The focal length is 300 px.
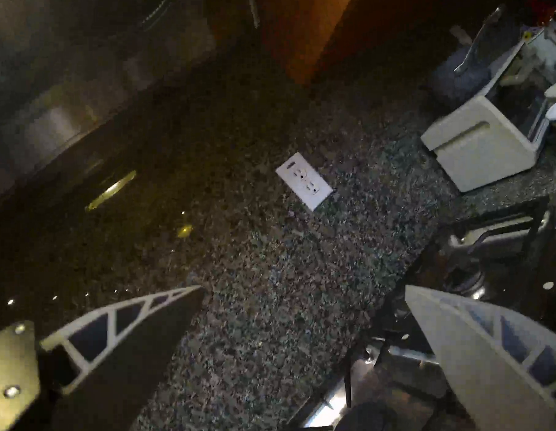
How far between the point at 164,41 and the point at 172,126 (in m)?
0.152

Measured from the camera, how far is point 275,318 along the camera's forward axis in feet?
1.782

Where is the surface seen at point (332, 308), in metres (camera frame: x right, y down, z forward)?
(0.103, 0.181, 0.570)

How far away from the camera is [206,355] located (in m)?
0.505

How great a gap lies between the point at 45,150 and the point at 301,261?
48.4 cm

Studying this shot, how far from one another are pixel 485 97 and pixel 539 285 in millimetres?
396

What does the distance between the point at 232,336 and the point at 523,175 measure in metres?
0.648

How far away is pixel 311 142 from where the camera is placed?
63.5 centimetres

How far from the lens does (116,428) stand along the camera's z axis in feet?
0.217

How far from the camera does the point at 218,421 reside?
1.586 feet

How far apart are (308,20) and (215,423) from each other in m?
0.732

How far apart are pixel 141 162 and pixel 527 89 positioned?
828 mm

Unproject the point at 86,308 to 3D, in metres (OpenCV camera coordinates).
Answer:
(-0.318, 0.154, 0.475)

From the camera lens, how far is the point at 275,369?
1.717 feet

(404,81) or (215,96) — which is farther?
(404,81)

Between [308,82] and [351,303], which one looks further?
[308,82]

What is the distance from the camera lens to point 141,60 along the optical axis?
49.5 cm

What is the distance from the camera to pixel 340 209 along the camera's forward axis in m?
0.618

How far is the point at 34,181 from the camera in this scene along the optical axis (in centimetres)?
45.7

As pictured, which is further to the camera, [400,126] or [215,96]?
[400,126]

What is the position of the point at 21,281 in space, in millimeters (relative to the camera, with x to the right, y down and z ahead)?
(-433, 112, 457)
